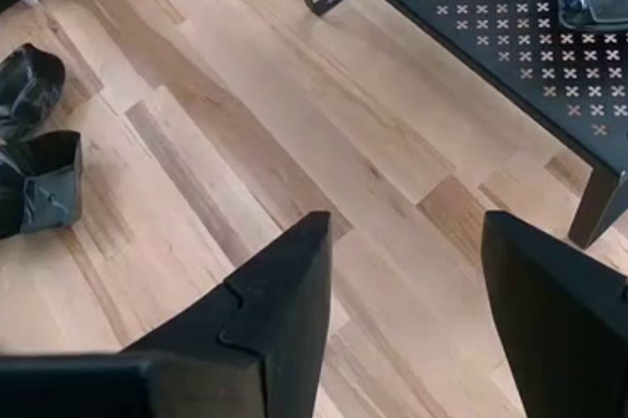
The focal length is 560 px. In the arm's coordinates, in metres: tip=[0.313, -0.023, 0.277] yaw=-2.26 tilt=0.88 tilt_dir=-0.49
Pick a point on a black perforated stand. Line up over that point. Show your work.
Black perforated stand: at (627, 92)
Spot straight below the gripper: (484, 370)
Gap right in the picture ≈ 0.090 m
Gap up in the picture ≈ 0.118 m
Picture right, in the arm's axes = (cos(yaw), sin(yaw)) = (cos(-2.26), sin(-2.26)) = (-0.636, -0.772)
Picture up, in the arm's axes = (-sin(yaw), cos(yaw)) = (0.772, -0.636)
Move = gap right * picture right + gap up * picture up = 0.090 * (-0.636, -0.772) + 0.118 * (0.772, -0.636) = (0.034, -0.145) m
Target = tip + move = (0.313, -0.023) + (0.034, -0.145) = (0.347, -0.168) m
Length of the move = sqrt(0.034^2 + (-0.145)^2) = 0.149 m
Lined up before moving (within 0.02 m)? 0.149 >= 0.02, so no
